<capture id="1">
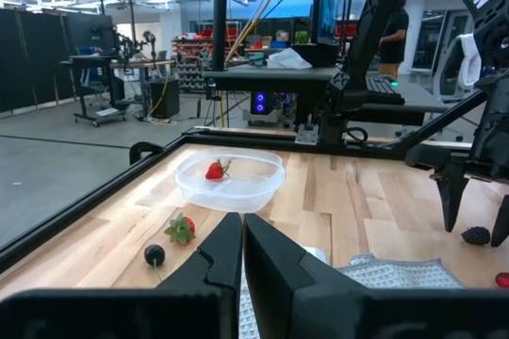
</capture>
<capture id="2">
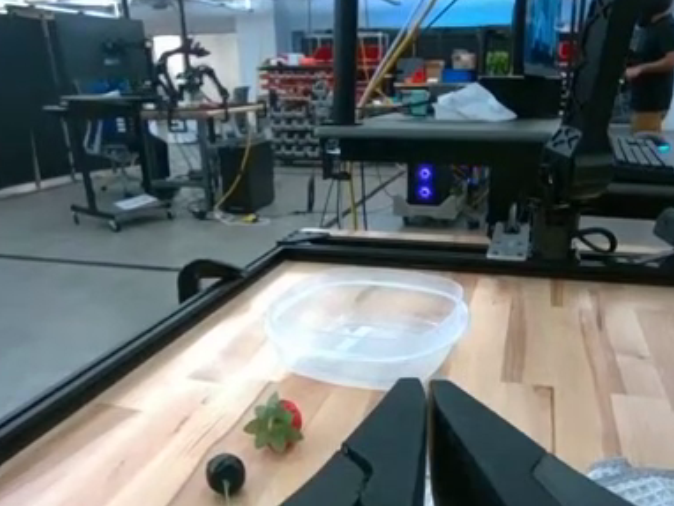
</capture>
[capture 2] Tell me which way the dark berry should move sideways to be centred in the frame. right
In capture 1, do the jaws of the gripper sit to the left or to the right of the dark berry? left
